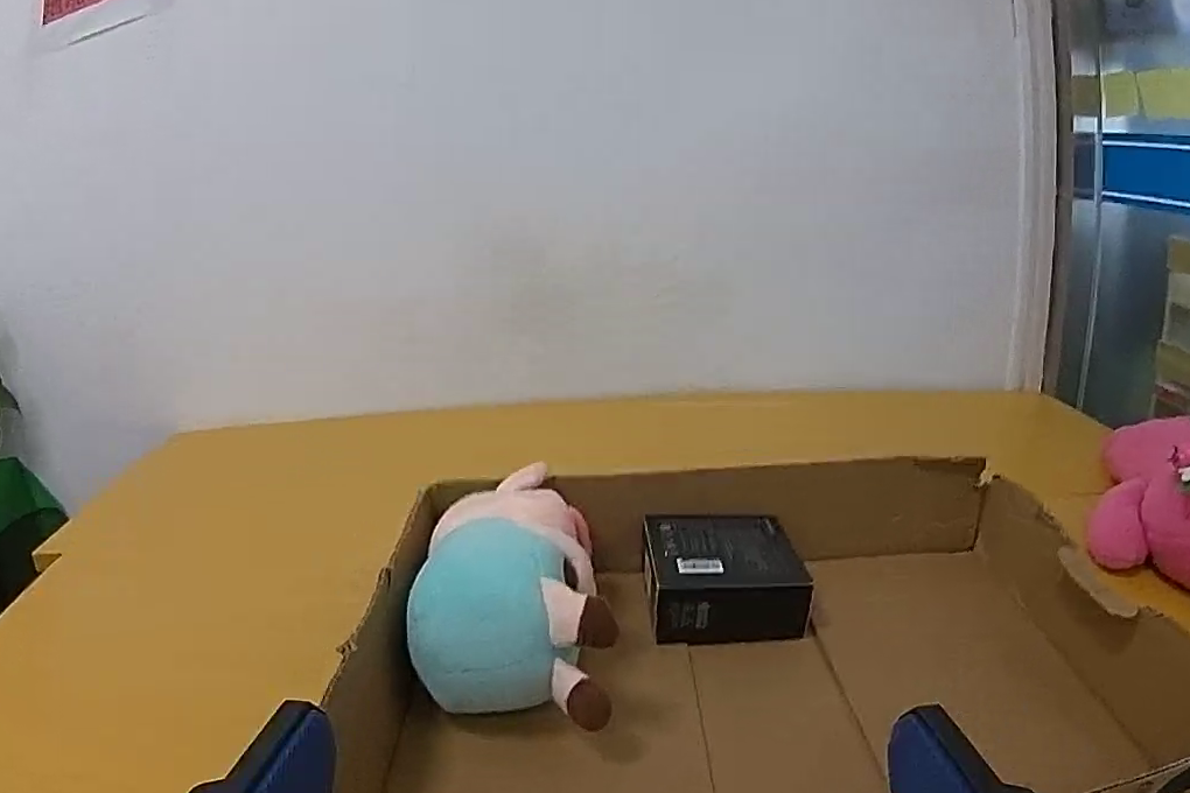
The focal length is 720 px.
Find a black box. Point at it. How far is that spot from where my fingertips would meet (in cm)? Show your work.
Where the fingertips would meet: at (610, 690), depth ≈ 13.1 cm
Black box: at (722, 576), depth ≈ 44.1 cm
Forward = object depth - fingertip depth = 44.1 - 13.1 = 31.0 cm
Right of the fingertips ≈ 6.9 cm
Down from the fingertips ≈ 1.1 cm
Straight-line distance = √(forward² + right² + down²) = √(31.0² + 6.9² + 1.1²) = 31.8 cm
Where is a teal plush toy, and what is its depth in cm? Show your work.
Position in the image: (502, 603)
Opposite edges: (412, 587), (600, 599)
Size in pixels = √((600 - 412)² + (599 - 587)²) = 188 px
True size ≈ 9.7 cm
Distance = focal length × true size / size in pixels = 720 × 9.7 / 188 = 37.1 cm
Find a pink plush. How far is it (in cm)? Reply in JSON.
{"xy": [1182, 503], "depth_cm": 45.1}
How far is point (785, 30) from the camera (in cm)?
80.4
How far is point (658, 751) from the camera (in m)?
0.36
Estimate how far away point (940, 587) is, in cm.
49.9
